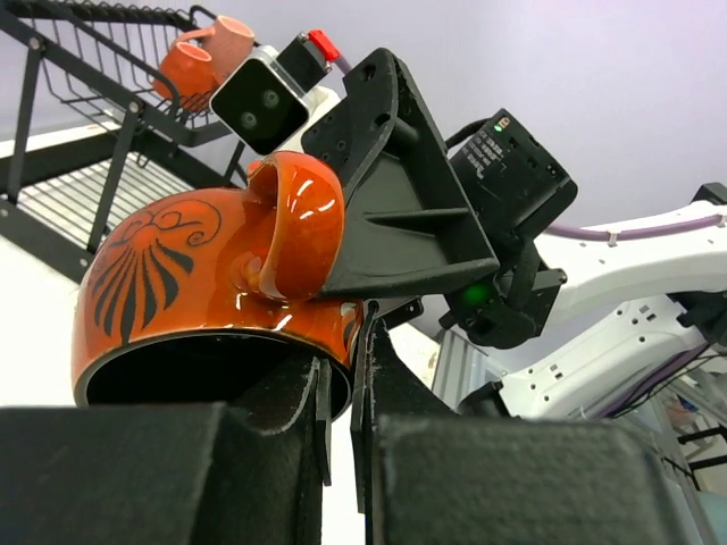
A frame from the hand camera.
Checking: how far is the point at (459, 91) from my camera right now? 64.8cm
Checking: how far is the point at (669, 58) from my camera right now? 56.9cm
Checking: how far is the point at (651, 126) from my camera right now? 60.7cm
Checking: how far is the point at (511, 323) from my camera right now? 28.7cm
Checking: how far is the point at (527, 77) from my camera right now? 61.8cm
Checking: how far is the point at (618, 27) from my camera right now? 56.7cm
